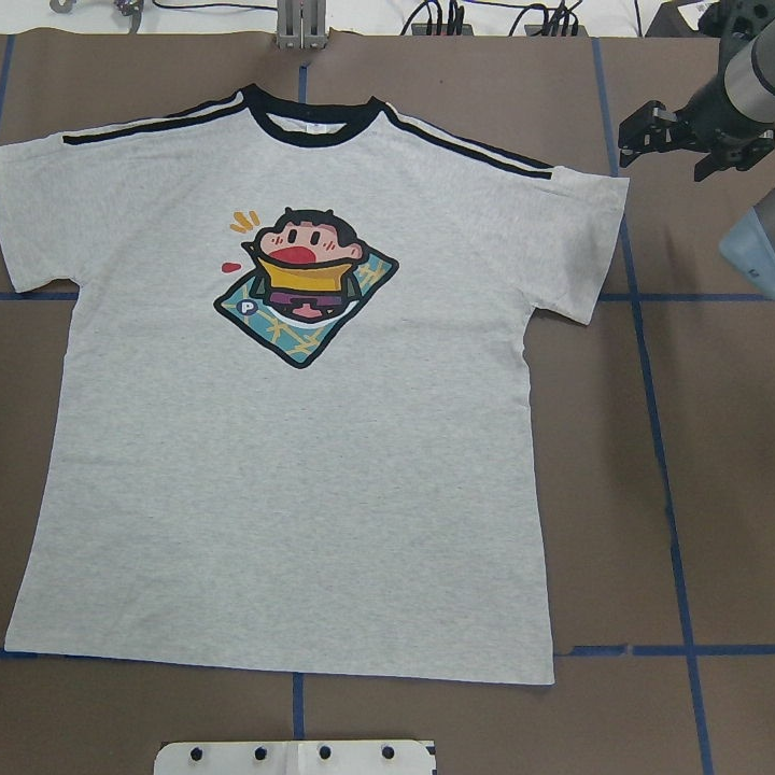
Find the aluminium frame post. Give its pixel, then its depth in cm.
(301, 24), 99.2 cm
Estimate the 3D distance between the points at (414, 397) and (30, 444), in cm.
43.0
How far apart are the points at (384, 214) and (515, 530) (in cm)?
41.1
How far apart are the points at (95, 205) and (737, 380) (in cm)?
79.4
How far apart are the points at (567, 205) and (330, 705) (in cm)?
65.1
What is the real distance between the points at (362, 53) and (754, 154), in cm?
51.1
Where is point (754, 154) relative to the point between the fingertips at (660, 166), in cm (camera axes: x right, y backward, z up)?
6.4, 7.7, -1.0
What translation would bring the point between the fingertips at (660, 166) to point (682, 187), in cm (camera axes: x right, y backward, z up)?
6.7, -8.5, -0.3
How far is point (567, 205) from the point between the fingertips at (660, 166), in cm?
11.3
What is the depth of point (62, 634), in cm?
75.7
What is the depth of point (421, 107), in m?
0.999
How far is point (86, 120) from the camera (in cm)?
98.7
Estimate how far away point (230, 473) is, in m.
0.822
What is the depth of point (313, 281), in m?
0.903
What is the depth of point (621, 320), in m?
0.896
